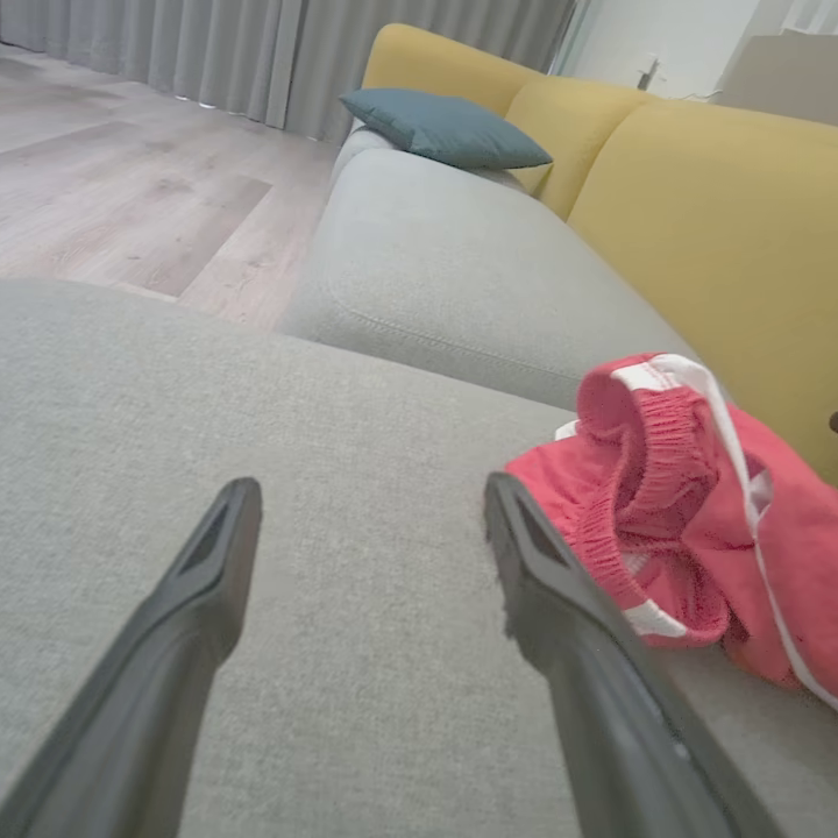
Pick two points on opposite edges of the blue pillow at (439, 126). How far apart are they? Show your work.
Actual size ≈ 64.6 cm
Endpoints: (343, 95), (550, 162)
Size in pixels = √((550 − 343)² + (162 − 95)²) = 218 px
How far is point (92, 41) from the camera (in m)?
3.090
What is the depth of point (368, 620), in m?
0.221
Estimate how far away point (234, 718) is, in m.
0.180
